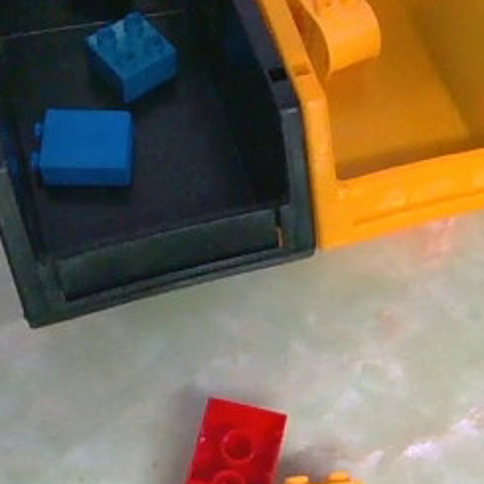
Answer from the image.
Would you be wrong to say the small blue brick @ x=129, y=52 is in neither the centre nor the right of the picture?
No.
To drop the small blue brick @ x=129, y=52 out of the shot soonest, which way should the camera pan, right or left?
Right.
